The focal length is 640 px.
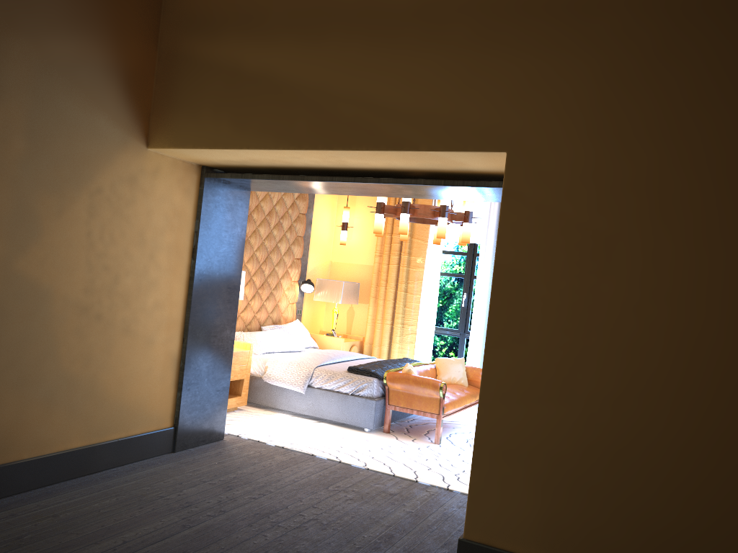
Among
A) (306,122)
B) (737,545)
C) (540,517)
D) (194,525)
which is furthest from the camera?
(306,122)

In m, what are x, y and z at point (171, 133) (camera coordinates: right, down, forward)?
(-1.32, -1.05, 4.28)

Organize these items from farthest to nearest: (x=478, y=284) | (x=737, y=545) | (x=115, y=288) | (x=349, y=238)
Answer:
(x=349, y=238)
(x=478, y=284)
(x=115, y=288)
(x=737, y=545)

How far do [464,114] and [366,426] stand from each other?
3.60 metres

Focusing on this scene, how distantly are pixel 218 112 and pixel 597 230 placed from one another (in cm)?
246

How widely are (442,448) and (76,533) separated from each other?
11.1 ft

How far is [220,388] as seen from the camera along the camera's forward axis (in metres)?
5.29

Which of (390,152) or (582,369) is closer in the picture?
(582,369)

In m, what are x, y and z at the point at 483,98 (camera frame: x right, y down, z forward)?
(0.60, -1.00, 3.34)

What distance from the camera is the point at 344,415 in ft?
20.5

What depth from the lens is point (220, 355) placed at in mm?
5240

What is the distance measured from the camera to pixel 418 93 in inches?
138

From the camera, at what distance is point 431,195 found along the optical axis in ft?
14.7

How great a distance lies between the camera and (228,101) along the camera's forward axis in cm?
408

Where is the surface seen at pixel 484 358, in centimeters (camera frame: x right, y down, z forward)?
(60, 35, 329)

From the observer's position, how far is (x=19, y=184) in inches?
140

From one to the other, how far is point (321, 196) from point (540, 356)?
6.05 meters

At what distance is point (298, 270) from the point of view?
8274 millimetres

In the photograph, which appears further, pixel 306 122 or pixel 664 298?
pixel 306 122

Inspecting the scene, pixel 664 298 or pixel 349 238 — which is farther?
pixel 349 238

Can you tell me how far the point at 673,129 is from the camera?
2.94 m

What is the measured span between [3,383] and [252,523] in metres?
1.61

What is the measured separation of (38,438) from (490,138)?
3.15m
